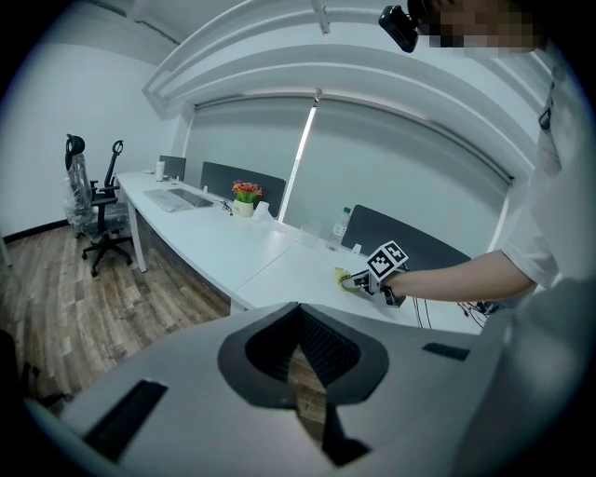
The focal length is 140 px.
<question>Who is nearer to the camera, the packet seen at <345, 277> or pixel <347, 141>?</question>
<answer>packet seen at <345, 277></answer>
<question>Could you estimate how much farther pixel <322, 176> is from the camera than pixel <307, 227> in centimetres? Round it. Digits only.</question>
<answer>32</answer>
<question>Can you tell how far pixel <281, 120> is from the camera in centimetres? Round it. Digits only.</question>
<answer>99</answer>
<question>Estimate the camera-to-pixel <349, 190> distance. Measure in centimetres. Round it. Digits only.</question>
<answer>94</answer>
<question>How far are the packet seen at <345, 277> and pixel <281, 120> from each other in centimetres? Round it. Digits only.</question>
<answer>127</answer>
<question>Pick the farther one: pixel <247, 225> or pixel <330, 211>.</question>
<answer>pixel <330, 211></answer>
